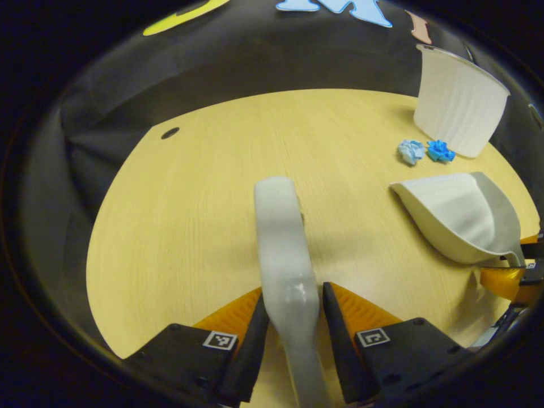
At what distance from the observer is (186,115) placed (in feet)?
1.430

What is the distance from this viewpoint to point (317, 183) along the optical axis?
21.3cm

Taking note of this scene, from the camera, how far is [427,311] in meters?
0.097

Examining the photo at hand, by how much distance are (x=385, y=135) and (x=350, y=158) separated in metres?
0.117

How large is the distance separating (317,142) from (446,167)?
242 mm

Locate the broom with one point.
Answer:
[283,237]

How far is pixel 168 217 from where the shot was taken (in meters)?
0.215

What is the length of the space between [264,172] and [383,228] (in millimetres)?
166

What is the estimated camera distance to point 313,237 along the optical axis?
173 mm

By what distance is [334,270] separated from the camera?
5.85 inches

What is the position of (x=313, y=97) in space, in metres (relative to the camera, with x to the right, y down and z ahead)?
(0.095, -0.307, 0.378)

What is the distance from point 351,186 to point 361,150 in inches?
3.42

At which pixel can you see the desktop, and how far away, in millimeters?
(198, 198), 226 millimeters

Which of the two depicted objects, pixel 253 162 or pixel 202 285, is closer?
pixel 202 285

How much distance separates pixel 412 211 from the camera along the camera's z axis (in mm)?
154

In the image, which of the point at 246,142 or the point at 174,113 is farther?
the point at 174,113

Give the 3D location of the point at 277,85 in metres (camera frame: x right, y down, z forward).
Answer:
(0.004, -0.380, 0.410)

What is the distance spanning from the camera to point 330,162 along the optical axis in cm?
23.1
